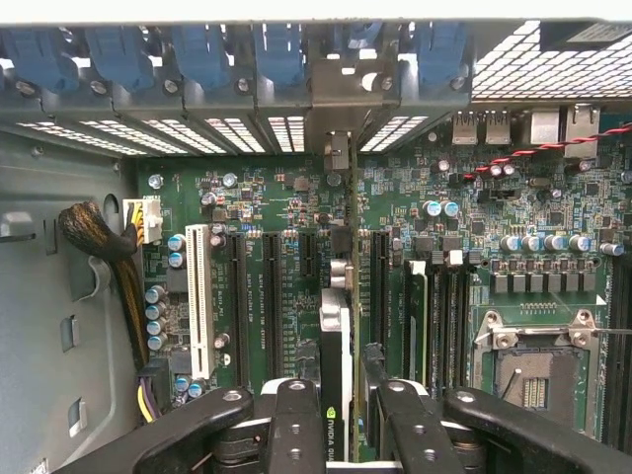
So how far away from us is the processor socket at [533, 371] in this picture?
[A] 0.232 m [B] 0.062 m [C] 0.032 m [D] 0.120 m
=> A
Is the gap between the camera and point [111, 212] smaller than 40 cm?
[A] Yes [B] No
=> A
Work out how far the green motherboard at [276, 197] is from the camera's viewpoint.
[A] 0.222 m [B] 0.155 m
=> A
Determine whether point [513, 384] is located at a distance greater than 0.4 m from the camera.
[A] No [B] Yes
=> A
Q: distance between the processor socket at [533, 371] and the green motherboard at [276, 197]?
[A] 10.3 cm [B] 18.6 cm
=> B
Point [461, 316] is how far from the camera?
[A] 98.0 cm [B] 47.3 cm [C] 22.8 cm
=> C
